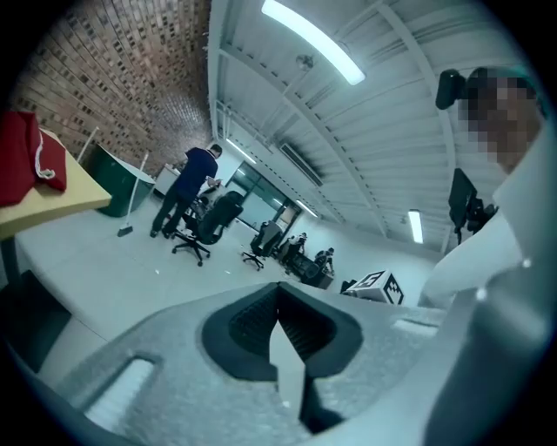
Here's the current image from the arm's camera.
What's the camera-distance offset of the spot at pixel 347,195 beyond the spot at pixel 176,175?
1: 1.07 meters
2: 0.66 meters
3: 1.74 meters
2
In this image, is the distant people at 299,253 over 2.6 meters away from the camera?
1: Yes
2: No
1
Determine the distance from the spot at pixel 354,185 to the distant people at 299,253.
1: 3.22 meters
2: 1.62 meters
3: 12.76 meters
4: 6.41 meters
1
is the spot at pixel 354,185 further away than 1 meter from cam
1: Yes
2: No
1
